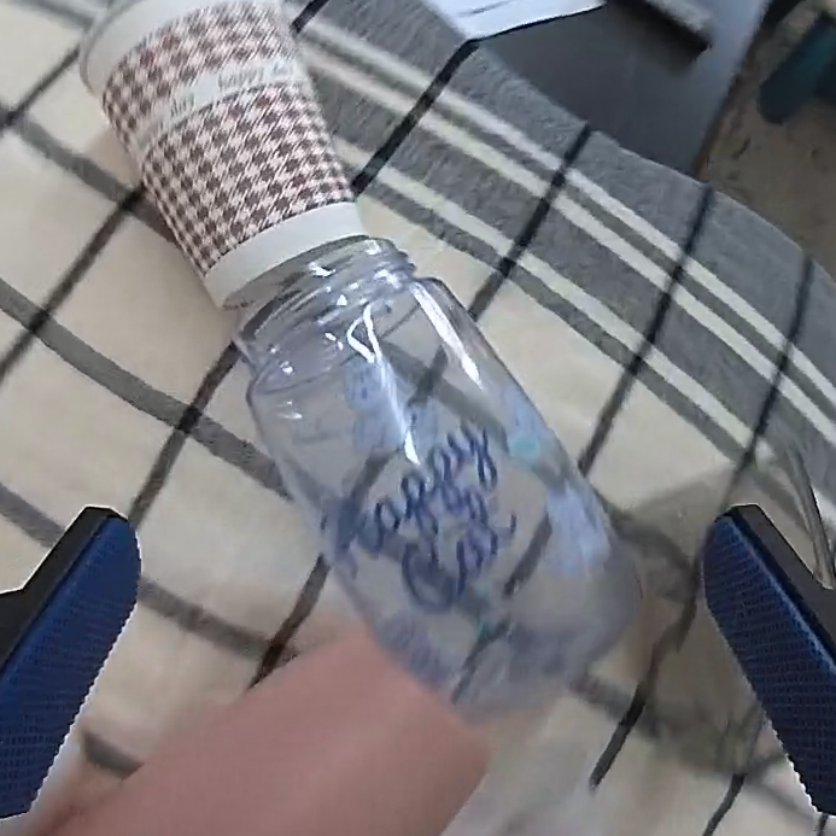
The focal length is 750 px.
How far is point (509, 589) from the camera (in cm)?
16.1
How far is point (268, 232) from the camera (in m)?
0.20
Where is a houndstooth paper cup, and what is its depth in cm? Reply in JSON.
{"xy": [232, 139], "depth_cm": 19.5}
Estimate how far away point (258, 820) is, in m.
0.13
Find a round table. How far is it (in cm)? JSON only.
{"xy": [829, 323], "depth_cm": 30.5}
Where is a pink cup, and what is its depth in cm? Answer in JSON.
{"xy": [264, 818], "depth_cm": 13.3}
